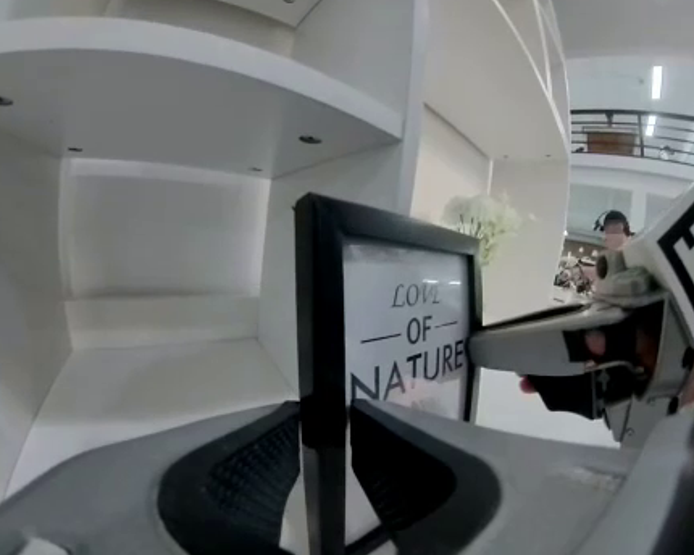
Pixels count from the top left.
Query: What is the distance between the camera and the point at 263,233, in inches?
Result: ~13.1 inches
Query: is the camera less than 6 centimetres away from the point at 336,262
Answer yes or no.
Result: No
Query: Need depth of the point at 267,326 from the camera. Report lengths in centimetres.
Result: ~32.4 centimetres
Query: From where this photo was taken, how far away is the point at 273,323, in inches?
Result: ~12.2 inches
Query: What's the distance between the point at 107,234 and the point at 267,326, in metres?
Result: ~0.240 metres
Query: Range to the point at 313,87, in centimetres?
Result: ~9.7 centimetres
